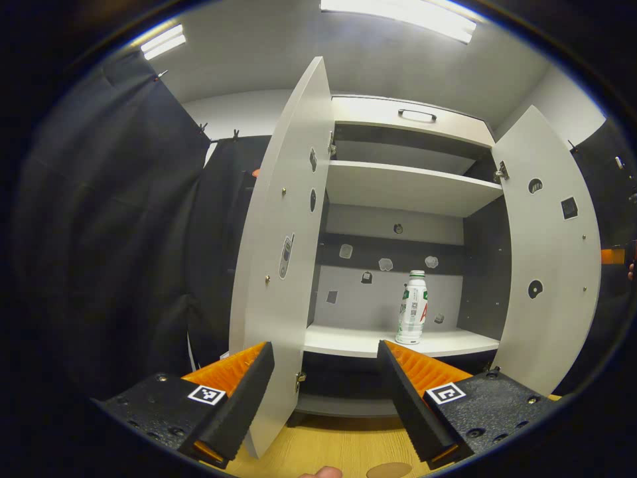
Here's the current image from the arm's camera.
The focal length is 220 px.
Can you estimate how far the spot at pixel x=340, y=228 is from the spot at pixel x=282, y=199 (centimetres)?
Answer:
About 51.1 centimetres apart.
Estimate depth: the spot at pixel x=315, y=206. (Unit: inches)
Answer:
Looks like 14.1 inches.
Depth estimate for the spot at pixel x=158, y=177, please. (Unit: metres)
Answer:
The spot at pixel x=158, y=177 sits about 0.624 metres away.
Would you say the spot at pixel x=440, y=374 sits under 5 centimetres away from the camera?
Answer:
no
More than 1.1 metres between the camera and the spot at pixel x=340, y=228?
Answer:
no
